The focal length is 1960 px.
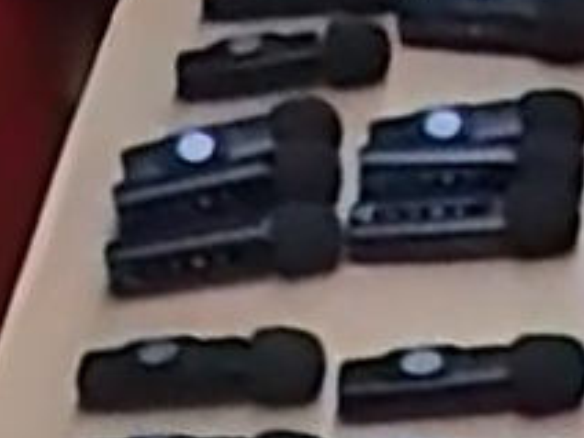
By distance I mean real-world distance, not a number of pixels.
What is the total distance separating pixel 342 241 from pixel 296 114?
0.156ft

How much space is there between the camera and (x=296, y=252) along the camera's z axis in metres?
0.556

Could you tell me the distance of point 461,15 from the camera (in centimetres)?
61.4

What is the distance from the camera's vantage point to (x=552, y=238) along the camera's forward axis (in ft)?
1.800

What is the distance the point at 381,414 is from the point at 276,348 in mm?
33

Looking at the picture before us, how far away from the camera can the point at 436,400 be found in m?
0.508

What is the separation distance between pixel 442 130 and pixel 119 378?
0.394 feet

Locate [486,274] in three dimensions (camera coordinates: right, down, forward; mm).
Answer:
(54, 15, 546)

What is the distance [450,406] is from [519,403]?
0.018 m

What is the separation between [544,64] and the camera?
0.609 metres

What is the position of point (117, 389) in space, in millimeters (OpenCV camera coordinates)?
(-47, 46, 525)

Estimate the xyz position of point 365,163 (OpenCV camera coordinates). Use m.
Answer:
(0.021, -0.016, 0.563)

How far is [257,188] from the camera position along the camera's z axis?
57.0 centimetres

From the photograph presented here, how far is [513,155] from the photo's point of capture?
0.561m

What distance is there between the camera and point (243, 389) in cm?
52.0

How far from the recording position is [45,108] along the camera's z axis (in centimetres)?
155.4
